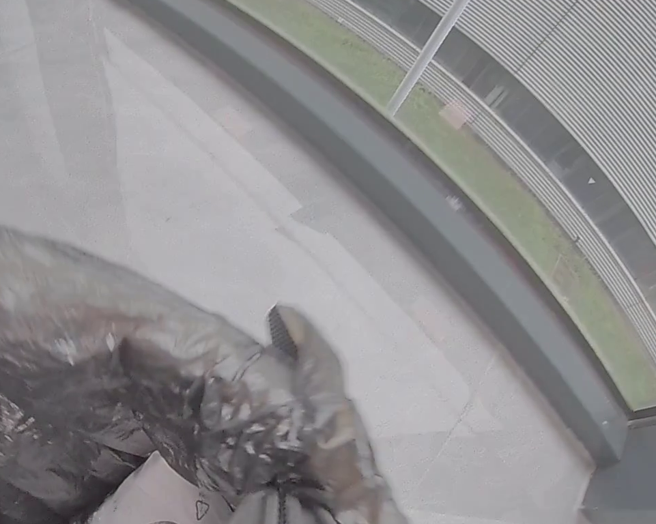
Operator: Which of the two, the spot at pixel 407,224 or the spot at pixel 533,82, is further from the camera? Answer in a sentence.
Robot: It's the spot at pixel 407,224.
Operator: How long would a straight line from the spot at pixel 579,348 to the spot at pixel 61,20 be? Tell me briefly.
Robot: 88.8 cm
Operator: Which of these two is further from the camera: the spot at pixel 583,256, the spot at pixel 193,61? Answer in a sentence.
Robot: The spot at pixel 193,61 is further.
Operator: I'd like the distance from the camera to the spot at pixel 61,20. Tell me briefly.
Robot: Maybe 41.0 cm.
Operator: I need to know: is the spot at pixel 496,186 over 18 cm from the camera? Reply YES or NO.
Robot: YES
